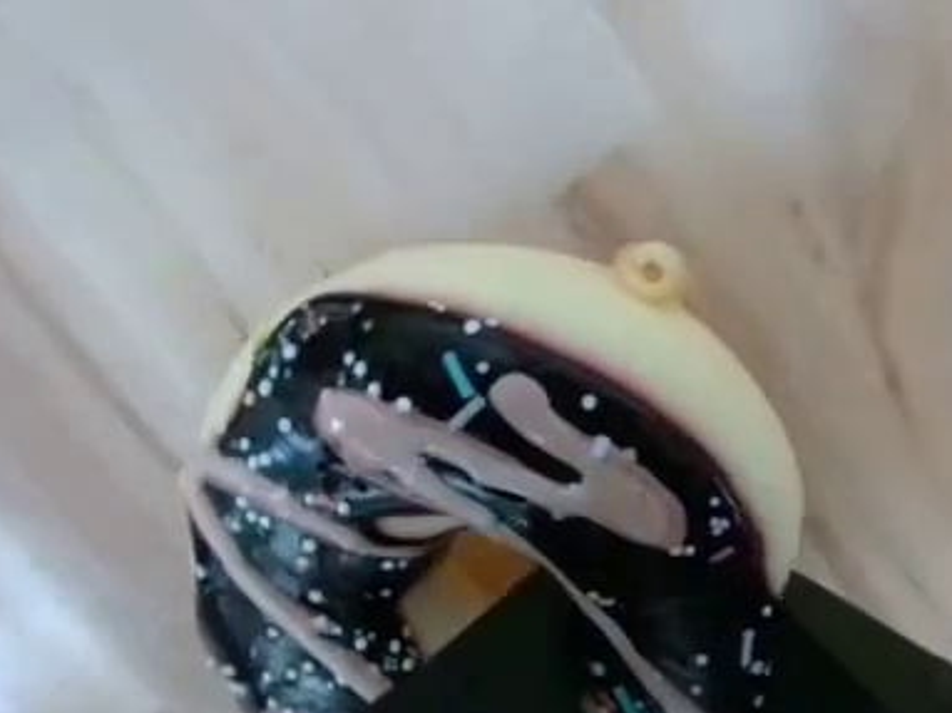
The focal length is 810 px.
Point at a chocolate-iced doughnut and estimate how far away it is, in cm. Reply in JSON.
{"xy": [490, 393], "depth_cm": 8.5}
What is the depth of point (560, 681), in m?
0.08
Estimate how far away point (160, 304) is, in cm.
12.6
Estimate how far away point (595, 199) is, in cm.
11.6
